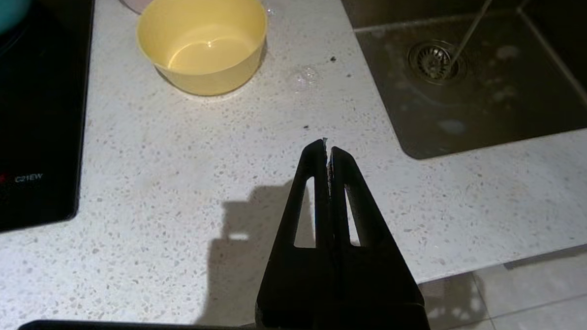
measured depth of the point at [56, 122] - 30.3 cm
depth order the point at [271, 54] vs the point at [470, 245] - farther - the point at [271, 54]
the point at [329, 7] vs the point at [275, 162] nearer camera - the point at [275, 162]
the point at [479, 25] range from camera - 68.4 cm
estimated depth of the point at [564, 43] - 63.1 cm
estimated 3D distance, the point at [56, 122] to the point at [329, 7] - 31.8 cm
